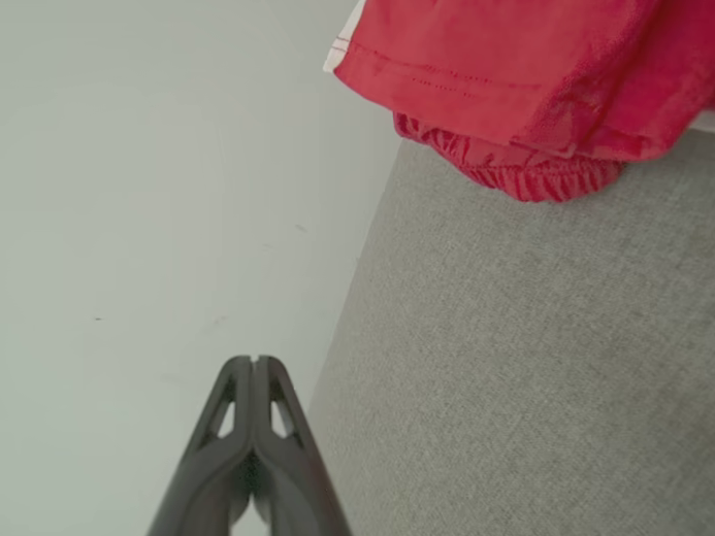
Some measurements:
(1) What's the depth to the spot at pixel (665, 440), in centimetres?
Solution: 16.5 cm
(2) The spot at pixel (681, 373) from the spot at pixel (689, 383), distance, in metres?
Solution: 0.004 m
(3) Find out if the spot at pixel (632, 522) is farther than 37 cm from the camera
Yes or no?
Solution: No
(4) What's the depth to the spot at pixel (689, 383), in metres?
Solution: 0.163 m
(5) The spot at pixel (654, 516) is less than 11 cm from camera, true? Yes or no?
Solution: No
